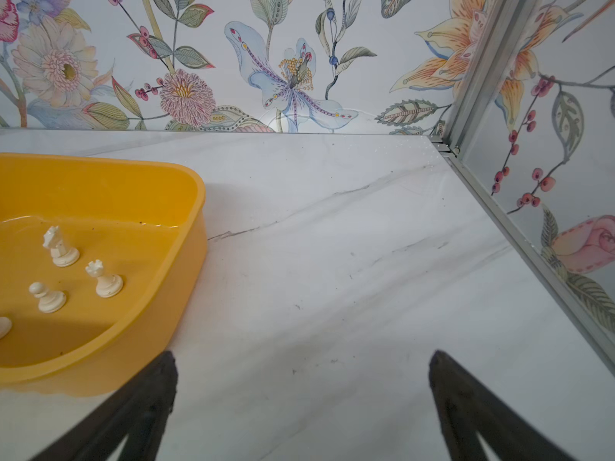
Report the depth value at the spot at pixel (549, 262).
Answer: 0.313 meters
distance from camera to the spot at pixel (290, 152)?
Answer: 0.372 meters
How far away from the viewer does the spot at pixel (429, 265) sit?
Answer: 0.244 meters
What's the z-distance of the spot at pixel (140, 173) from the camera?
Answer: 0.230 meters
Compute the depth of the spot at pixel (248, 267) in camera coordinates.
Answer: 0.232 meters
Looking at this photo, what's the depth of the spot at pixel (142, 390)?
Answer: 0.077 meters
